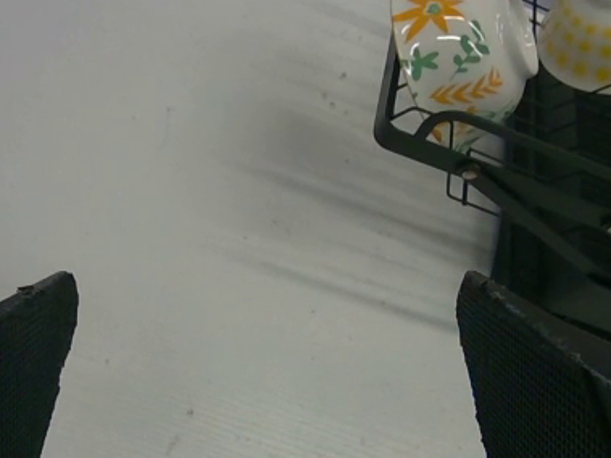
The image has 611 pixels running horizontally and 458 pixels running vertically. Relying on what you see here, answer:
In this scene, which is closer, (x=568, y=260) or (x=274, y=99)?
(x=568, y=260)

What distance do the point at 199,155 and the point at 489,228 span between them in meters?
0.251

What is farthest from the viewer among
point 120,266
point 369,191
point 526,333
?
point 369,191

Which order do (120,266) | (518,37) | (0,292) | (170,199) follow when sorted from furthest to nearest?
(170,199)
(120,266)
(0,292)
(518,37)

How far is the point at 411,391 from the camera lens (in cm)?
45.2

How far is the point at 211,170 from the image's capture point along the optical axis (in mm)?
479

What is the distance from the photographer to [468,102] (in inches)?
13.50

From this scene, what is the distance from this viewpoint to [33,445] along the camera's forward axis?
0.125 meters

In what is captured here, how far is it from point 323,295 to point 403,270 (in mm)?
73

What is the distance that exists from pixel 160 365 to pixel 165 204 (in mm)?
117

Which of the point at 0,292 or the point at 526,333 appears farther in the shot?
the point at 0,292

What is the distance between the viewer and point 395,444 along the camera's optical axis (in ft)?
1.415

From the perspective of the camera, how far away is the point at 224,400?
409 mm

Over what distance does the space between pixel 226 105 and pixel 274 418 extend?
0.813 feet

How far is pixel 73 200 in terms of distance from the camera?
1.427 feet

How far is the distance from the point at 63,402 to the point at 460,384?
0.274m

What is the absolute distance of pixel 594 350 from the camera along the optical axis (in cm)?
9.9

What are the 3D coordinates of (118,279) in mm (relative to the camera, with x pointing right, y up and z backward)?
(-126, -34, -421)

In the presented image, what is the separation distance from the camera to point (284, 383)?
16.77 inches

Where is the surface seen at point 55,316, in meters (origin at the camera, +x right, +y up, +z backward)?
(-0.055, -0.019, -0.137)

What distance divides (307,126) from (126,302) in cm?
21.0

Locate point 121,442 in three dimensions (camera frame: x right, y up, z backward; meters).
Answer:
(-0.111, -0.129, -0.379)

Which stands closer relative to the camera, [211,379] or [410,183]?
[211,379]
